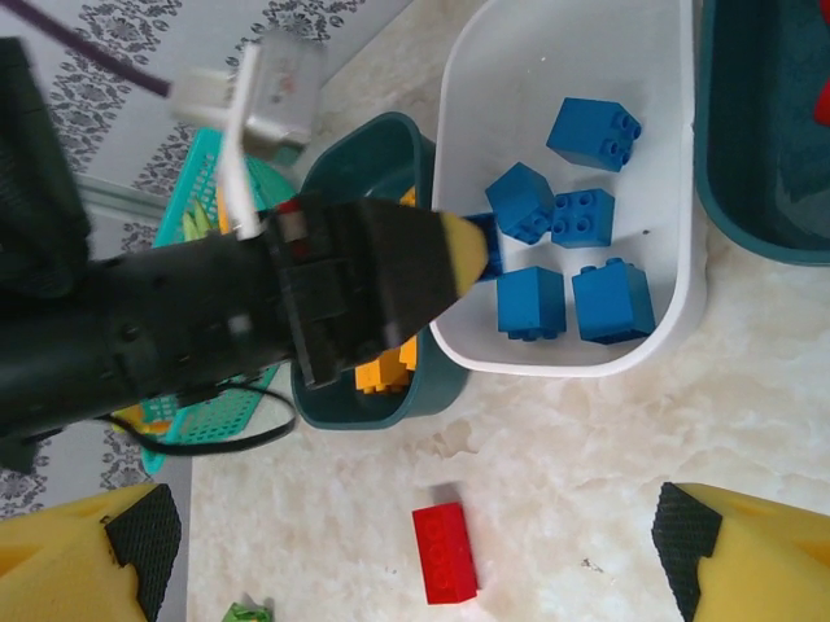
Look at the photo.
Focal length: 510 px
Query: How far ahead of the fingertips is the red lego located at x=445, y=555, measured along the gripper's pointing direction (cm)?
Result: 17.7 centimetres ahead.
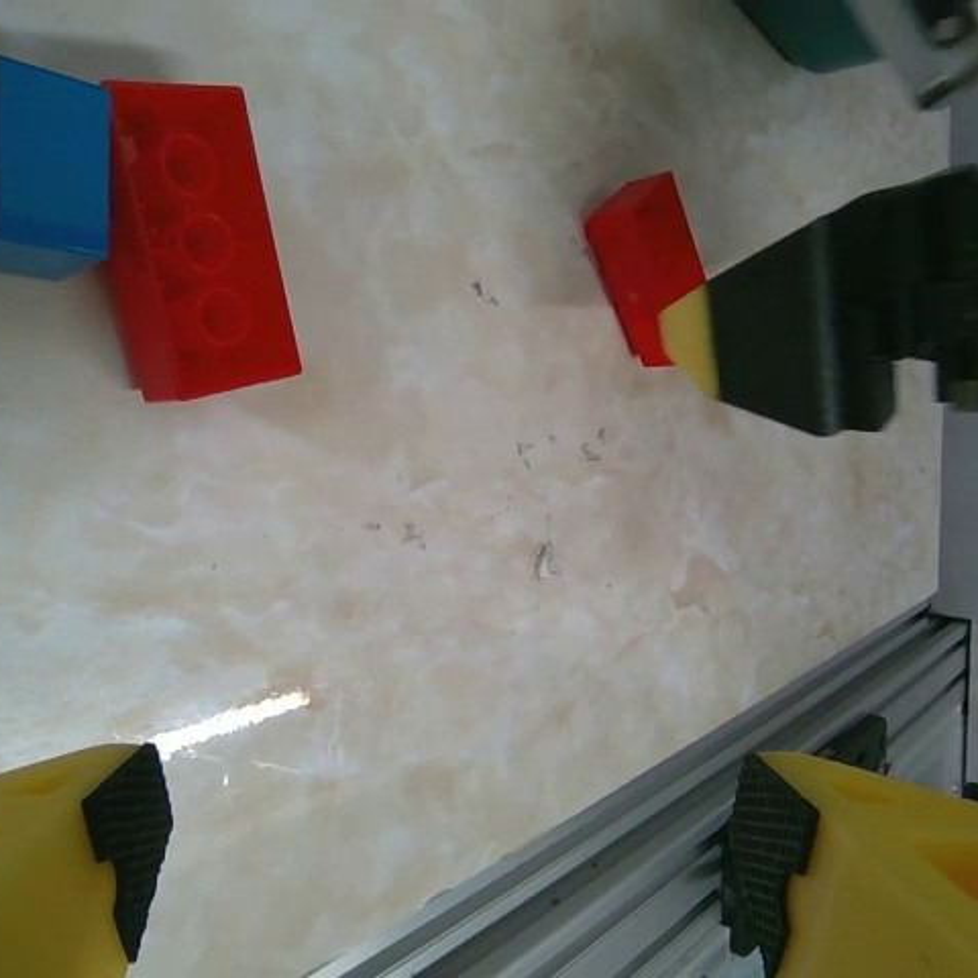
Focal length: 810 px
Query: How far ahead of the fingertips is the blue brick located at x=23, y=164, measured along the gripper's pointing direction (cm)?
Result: 8.1 centimetres ahead.
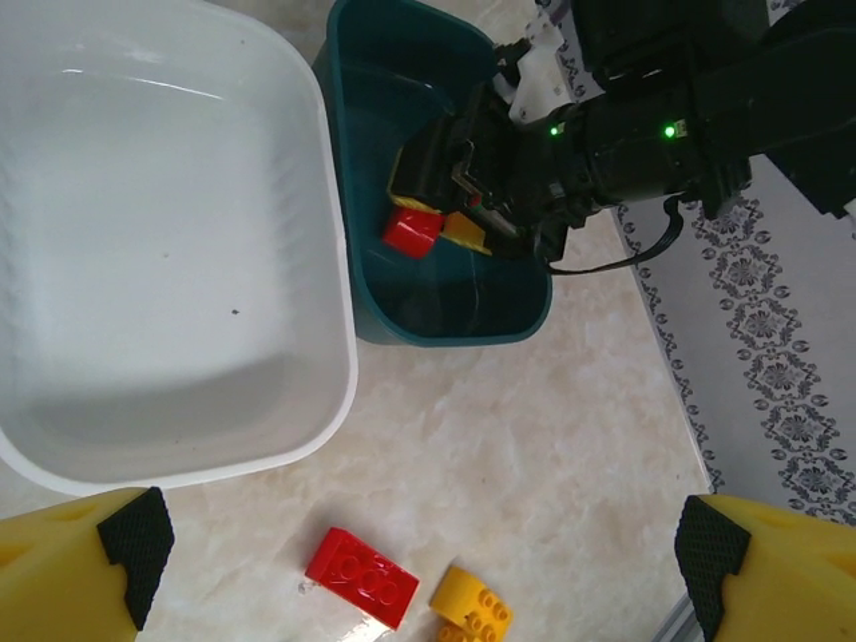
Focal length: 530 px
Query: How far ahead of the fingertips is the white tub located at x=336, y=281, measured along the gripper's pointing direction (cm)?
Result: 21.1 centimetres ahead.
